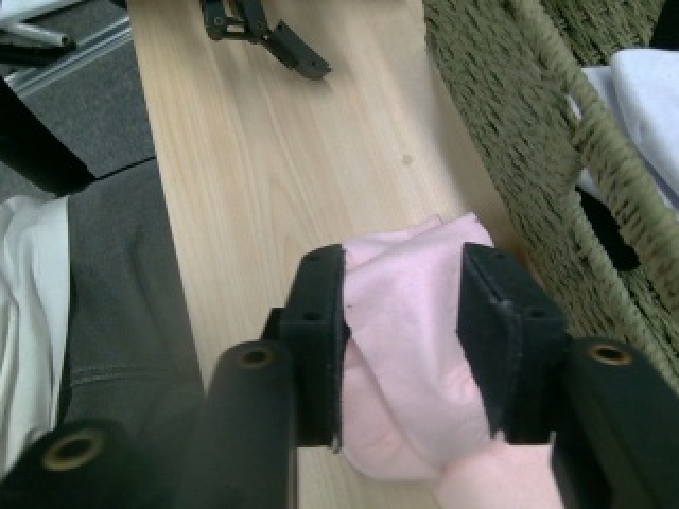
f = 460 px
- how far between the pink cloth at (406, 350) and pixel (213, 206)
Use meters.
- 0.153 meters
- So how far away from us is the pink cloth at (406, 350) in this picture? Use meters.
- 0.208 meters
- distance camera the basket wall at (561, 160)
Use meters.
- 0.151 meters
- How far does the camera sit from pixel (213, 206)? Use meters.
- 0.287 meters
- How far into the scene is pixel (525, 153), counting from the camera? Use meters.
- 0.183 meters
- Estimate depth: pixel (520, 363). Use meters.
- 0.073 meters
